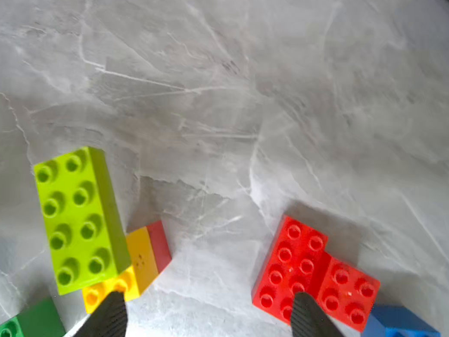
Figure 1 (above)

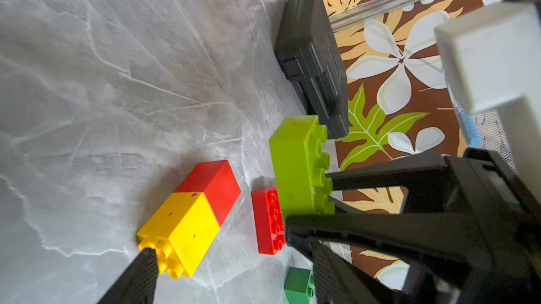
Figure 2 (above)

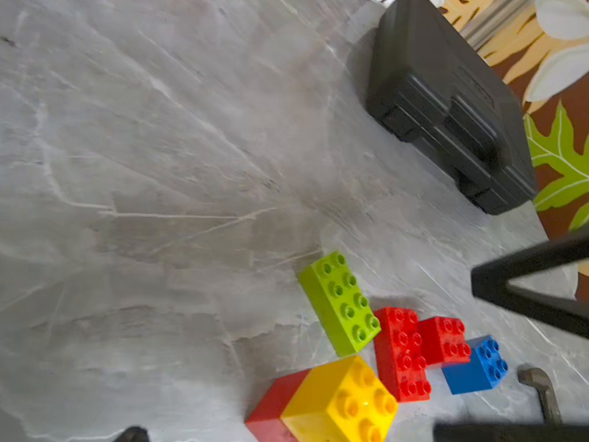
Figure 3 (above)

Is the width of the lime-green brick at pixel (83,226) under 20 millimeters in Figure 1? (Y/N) N
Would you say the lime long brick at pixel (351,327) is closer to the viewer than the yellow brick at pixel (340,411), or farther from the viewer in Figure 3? Farther
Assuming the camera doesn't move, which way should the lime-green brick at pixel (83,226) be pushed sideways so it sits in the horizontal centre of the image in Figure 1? Right
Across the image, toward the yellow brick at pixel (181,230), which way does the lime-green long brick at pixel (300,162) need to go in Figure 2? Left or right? Left
